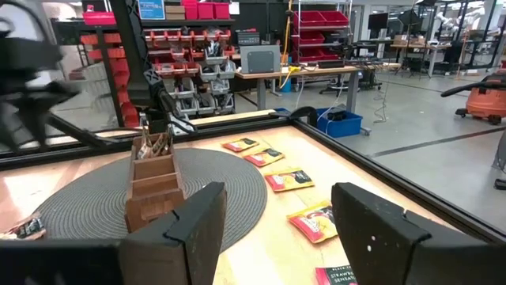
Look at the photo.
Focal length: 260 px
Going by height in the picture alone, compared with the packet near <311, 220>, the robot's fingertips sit higher.
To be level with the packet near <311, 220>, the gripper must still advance 0.203 metres.
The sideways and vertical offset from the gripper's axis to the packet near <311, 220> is 0.070 metres to the right and 0.173 metres down.
